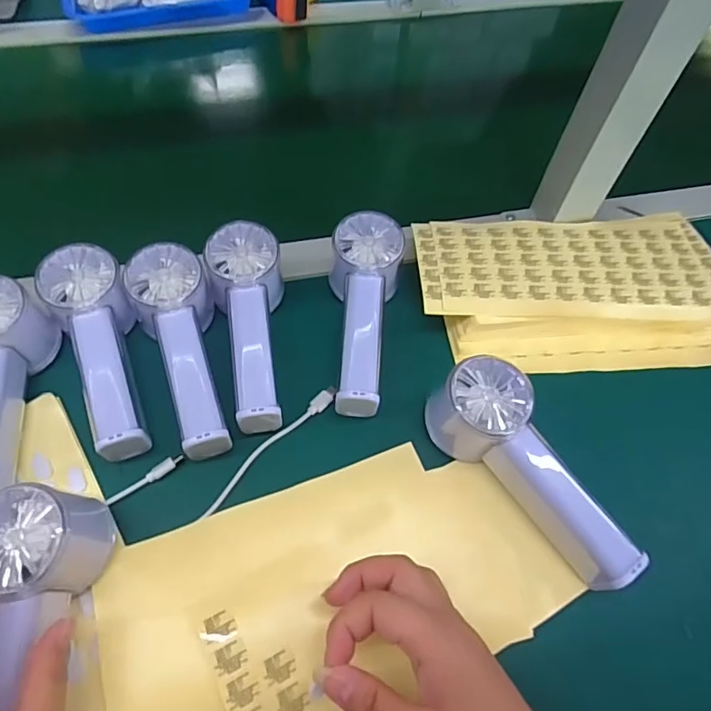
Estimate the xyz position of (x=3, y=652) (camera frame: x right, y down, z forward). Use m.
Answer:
(-0.170, 0.143, 0.241)

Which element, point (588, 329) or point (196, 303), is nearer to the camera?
point (196, 303)

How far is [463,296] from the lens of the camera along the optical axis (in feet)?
1.29

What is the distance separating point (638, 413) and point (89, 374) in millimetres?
437

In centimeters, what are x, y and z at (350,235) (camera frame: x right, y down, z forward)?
(-0.4, -9.3, 38.9)

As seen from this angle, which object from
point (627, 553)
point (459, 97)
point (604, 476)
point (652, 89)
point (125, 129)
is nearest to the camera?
point (627, 553)

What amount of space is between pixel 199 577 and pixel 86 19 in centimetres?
67.4

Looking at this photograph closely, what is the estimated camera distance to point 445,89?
1.01 metres

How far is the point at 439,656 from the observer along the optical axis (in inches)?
9.30

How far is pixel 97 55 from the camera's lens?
66.2 centimetres

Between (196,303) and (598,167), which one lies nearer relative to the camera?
(196,303)

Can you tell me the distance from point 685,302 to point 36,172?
0.81 metres

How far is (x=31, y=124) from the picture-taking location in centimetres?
67.9

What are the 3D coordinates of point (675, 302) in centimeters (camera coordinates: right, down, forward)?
(25.0, -4.2, 40.7)

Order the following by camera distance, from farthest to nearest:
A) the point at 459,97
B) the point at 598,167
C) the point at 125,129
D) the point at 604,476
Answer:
1. the point at 459,97
2. the point at 125,129
3. the point at 604,476
4. the point at 598,167

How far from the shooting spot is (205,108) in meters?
0.74

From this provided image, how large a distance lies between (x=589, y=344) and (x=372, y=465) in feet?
0.67

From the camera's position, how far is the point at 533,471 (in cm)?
31.7

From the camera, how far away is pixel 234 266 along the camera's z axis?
0.37 metres

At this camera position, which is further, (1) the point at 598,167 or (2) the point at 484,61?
(2) the point at 484,61

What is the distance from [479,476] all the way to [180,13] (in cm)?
67.9

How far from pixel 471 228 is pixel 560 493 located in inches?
9.18

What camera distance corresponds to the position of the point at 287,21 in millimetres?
647
